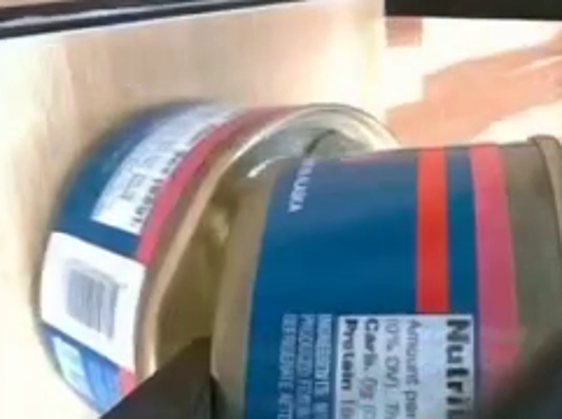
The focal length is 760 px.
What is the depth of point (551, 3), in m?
0.210
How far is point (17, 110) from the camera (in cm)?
14.7
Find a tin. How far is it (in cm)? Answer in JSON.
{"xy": [129, 273], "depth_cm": 13.3}
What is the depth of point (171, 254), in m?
0.127
